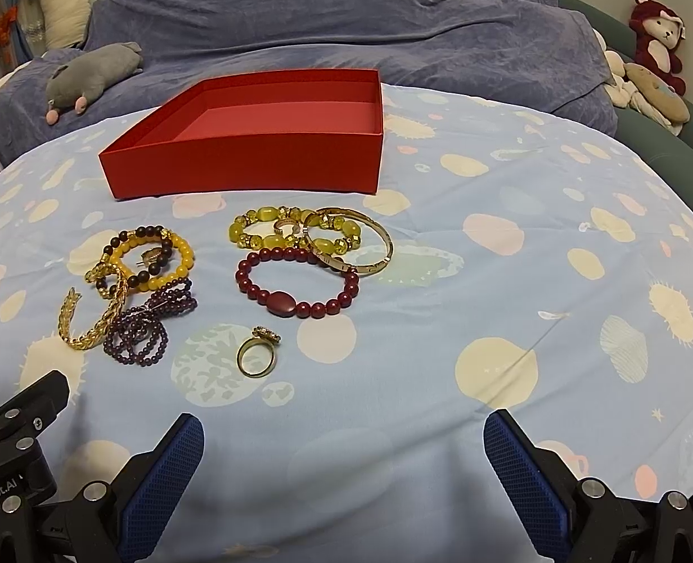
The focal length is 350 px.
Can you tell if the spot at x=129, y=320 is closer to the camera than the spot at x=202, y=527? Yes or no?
No
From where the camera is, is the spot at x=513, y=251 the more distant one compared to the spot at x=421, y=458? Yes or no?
Yes
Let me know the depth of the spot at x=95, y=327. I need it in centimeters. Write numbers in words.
Sixteen centimetres
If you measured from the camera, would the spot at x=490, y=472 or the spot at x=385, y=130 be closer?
The spot at x=490, y=472
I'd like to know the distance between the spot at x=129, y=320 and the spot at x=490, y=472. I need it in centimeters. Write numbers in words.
Twenty centimetres
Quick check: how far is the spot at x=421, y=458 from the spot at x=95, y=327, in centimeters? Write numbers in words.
Nineteen centimetres
